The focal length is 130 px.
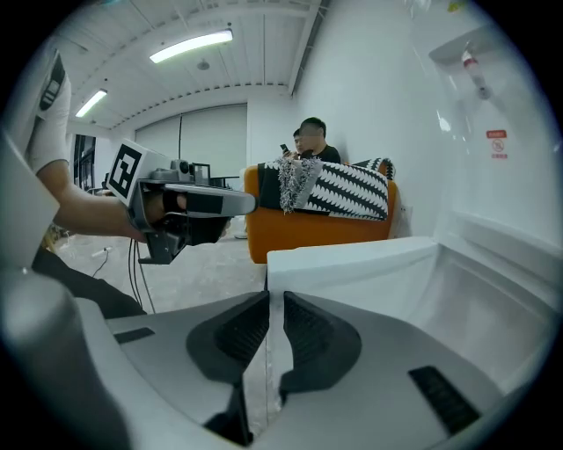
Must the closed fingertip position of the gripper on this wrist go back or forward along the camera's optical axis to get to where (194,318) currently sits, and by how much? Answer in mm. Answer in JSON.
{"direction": "back", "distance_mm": 48}

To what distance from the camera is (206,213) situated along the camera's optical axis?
0.131 meters

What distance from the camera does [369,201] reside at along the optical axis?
0.438 metres

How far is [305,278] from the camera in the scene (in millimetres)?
107

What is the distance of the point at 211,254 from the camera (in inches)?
36.22

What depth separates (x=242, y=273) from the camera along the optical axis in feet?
2.349

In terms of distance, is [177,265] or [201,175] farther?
[201,175]

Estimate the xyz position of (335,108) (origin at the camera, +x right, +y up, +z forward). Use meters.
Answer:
(0.509, 1.074, 0.919)

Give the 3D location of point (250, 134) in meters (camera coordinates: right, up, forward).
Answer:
(-0.623, 1.984, 2.476)

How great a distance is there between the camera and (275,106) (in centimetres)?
231.6

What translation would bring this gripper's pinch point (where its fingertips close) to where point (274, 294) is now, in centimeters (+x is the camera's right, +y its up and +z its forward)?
(0.2, -0.6, 0.1)

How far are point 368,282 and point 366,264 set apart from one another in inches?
0.80

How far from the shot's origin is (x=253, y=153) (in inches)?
101.84

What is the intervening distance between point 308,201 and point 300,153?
0.889m

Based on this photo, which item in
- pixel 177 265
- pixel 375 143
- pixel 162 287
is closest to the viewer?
pixel 162 287

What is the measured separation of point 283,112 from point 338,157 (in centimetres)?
247.4

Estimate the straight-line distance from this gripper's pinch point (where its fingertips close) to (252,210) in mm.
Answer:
90

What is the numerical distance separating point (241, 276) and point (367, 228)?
67.5 cm

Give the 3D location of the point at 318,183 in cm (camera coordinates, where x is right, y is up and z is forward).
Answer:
(13.0, 14.7, 42.9)

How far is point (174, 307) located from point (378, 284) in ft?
2.292

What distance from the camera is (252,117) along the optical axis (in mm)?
2370

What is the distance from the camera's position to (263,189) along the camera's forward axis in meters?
0.448

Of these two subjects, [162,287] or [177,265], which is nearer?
[162,287]

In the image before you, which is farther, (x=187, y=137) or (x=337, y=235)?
(x=187, y=137)

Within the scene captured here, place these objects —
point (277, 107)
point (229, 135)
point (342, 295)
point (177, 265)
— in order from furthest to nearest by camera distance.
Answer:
point (229, 135)
point (277, 107)
point (177, 265)
point (342, 295)

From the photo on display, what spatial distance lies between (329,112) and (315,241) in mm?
1364

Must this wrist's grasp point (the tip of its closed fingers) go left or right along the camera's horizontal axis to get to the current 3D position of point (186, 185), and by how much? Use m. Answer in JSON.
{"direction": "left", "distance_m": 0.091}
